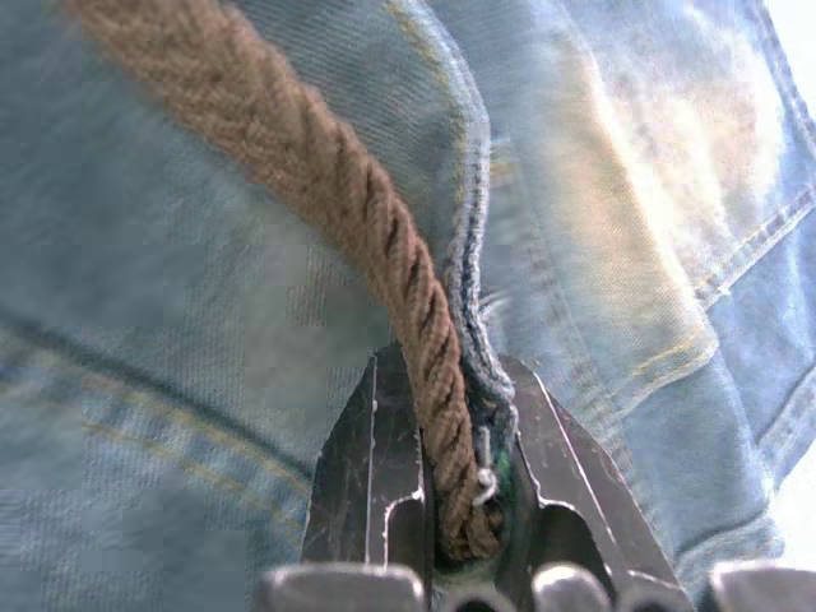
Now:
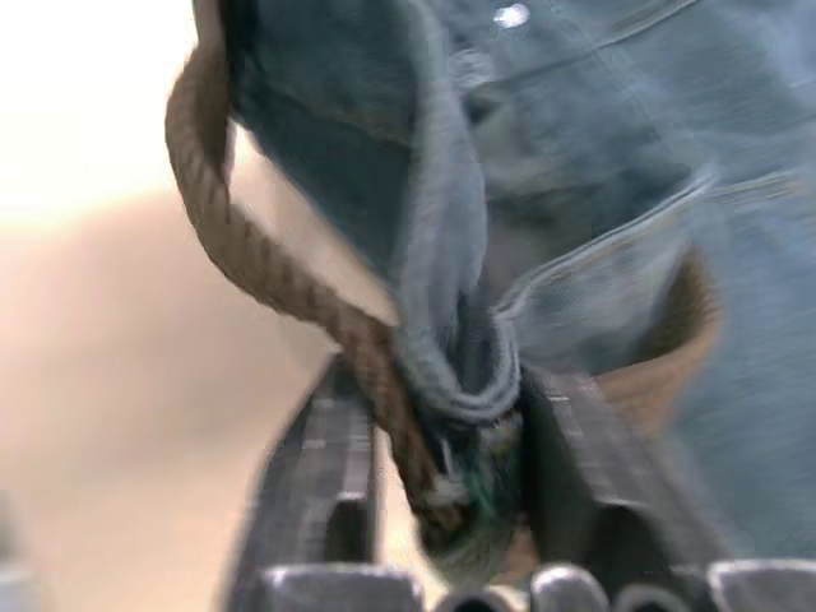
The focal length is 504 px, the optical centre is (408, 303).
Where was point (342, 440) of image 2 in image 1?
moved
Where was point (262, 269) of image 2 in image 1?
moved
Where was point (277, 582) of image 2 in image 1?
on the gripper
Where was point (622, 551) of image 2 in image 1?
on the gripper
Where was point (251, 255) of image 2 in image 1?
moved
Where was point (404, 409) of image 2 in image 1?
on the gripper
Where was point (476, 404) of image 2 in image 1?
moved
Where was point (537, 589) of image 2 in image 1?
on the gripper
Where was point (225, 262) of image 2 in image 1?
on the gripper
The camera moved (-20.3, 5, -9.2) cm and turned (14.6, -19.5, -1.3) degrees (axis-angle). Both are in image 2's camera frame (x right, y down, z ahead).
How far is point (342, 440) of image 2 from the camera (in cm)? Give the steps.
Match in image 1: it moved, so can't triangulate
Depth by eye ≈ 6.4 cm
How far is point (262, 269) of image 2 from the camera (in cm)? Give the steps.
Match in image 1: it moved, so can't triangulate
Depth by eye ≈ 7.7 cm
